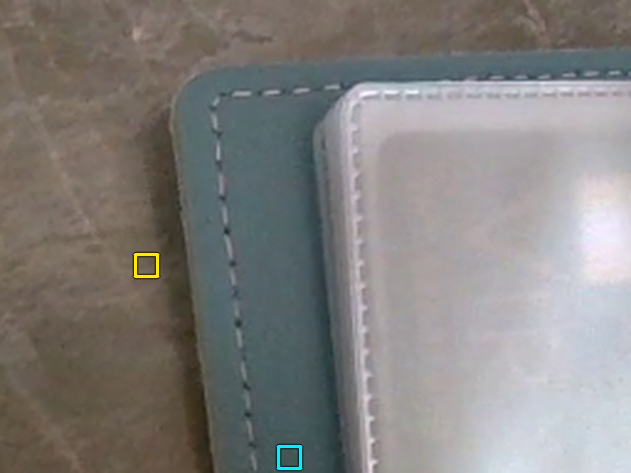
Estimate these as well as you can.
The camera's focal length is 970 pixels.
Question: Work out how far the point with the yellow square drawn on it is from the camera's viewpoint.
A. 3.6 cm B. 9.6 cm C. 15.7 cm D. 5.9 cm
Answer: B

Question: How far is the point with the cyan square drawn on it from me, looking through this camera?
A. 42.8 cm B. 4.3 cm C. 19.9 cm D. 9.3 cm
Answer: D

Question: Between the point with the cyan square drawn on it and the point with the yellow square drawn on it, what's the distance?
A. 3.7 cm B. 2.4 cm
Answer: B

